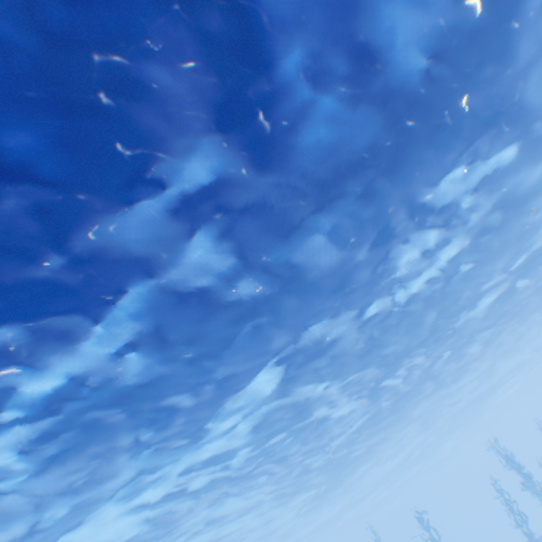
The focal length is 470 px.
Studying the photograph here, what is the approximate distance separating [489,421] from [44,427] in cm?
6887

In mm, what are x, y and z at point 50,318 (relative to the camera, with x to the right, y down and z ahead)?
(-3888, 901, 8766)

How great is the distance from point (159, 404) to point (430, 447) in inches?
1842

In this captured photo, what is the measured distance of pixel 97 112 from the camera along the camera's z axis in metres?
6.58

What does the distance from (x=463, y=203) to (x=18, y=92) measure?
36.6 ft

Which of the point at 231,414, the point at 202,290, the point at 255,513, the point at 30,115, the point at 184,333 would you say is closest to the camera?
the point at 30,115

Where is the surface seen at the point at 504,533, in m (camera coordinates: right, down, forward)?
(32.21, 36.30, 59.53)

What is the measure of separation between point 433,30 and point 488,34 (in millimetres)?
1513

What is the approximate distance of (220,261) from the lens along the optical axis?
9892 millimetres

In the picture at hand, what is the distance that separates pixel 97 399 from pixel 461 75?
10659mm

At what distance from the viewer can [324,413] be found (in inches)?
832

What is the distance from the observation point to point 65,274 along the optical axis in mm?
8225

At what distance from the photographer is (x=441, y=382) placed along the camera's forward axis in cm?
2890

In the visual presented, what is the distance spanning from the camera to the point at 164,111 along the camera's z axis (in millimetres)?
7003

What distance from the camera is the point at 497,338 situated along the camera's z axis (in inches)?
1096

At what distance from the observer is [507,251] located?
17764mm

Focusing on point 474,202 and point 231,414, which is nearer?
point 474,202

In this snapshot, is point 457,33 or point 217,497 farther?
point 217,497

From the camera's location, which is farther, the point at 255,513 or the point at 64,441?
the point at 255,513

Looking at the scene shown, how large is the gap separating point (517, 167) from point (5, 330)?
13.2 meters

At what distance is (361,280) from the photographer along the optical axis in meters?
13.6

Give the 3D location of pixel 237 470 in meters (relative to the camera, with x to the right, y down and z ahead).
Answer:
(-1.44, 9.07, 20.81)

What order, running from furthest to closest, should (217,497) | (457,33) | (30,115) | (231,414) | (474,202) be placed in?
(217,497) → (231,414) → (474,202) → (457,33) → (30,115)
